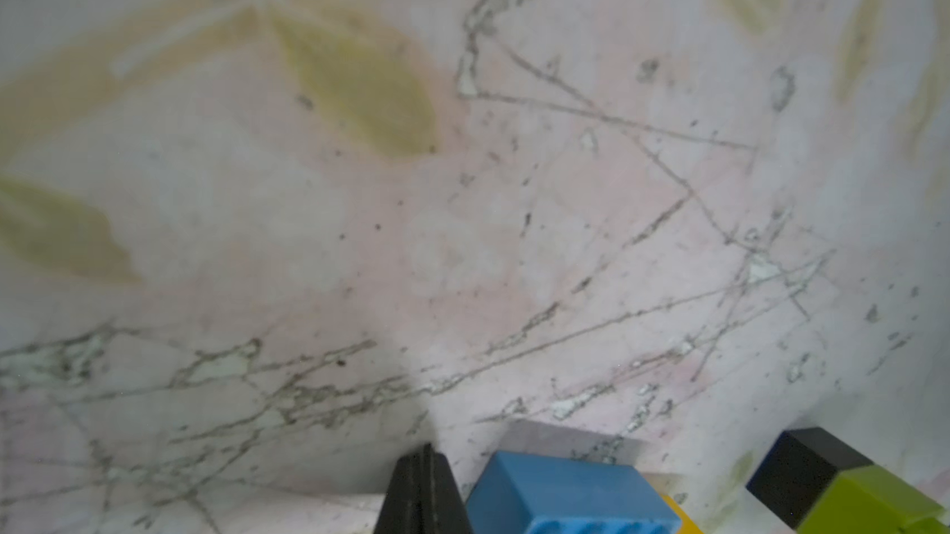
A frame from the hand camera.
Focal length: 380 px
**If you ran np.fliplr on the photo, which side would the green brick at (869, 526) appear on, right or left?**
left

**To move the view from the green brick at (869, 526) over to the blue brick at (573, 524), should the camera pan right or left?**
left

